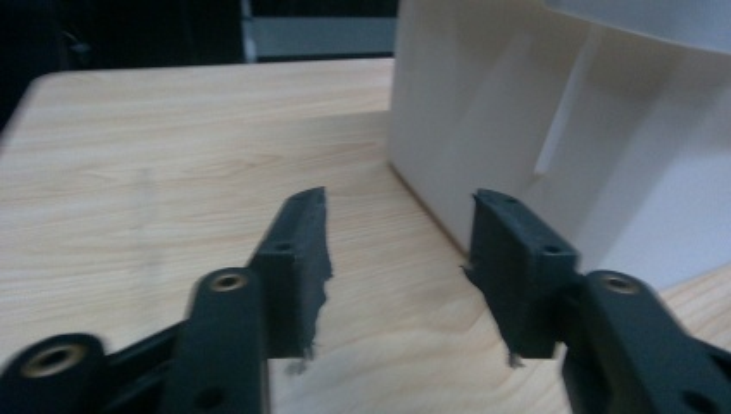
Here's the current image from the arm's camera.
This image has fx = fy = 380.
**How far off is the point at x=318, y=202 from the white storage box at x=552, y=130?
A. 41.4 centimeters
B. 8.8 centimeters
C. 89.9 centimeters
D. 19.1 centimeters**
B

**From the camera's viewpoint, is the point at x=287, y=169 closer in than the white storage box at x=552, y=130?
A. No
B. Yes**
A

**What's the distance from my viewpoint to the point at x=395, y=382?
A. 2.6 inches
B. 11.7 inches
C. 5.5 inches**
C

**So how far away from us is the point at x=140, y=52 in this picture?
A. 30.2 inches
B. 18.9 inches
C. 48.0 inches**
C

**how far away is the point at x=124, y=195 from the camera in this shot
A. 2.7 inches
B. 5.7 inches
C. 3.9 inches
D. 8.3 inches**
D

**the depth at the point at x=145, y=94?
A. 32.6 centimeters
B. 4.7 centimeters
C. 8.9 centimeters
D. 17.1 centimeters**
A

